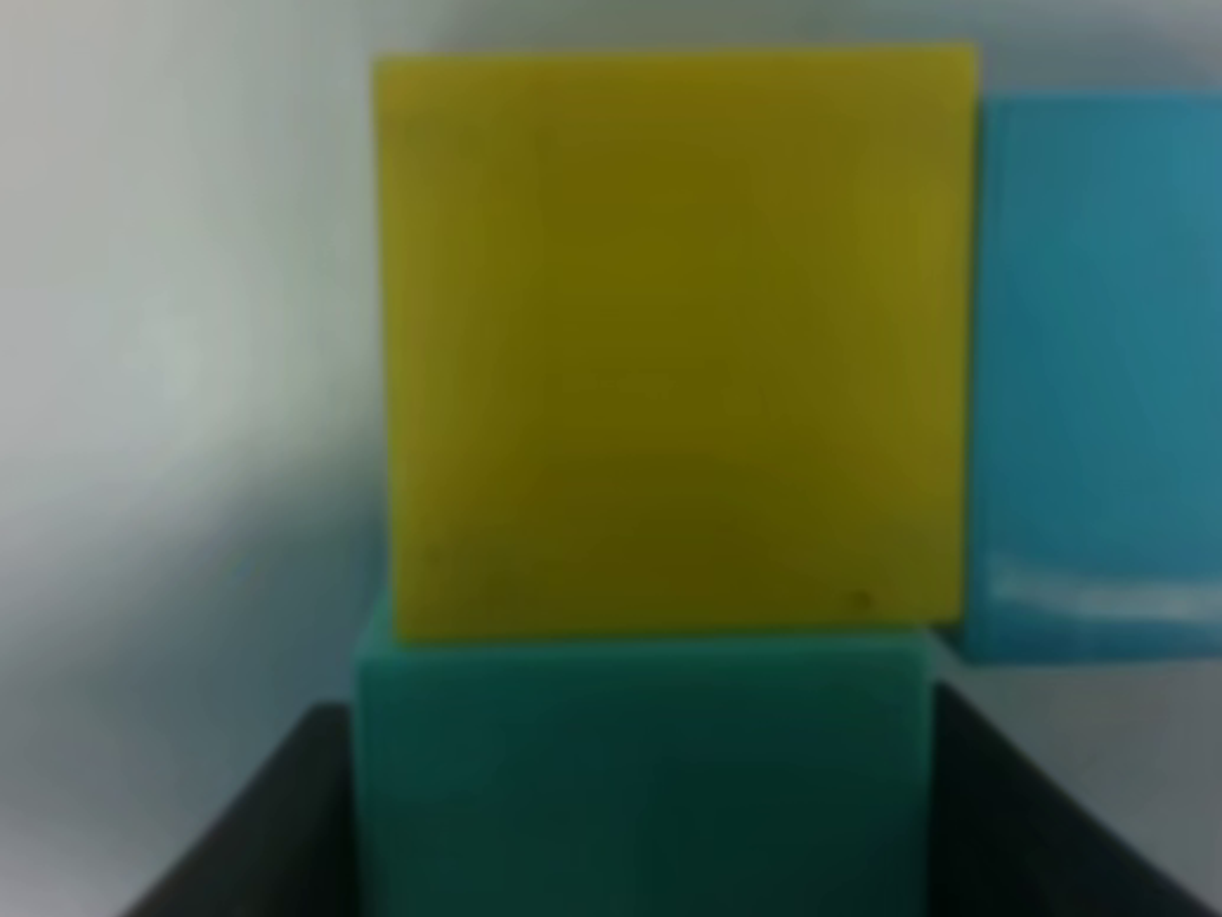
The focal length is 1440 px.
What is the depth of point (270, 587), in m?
0.139
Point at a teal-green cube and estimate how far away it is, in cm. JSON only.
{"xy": [646, 783], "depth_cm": 11.0}
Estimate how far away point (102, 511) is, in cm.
13.7
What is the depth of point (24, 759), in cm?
14.1
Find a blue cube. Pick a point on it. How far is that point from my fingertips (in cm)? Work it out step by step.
Where the fingertips would meet: at (597, 761), depth ~ 12.0 cm
Blue cube: at (1142, 367), depth ~ 10.7 cm
Forward = object depth - fingertip depth = 10.7 - 12.0 = -1.3 cm
Right of the fingertips ~ 4.0 cm
Down from the fingertips ~ -3.3 cm
Total distance = sqrt(forward**2 + right**2 + down**2) = sqrt((-1.3)**2 + 4.0**2 + (-3.3)**2) = 5.3 cm
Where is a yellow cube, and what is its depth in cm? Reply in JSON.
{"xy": [670, 332], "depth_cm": 10.4}
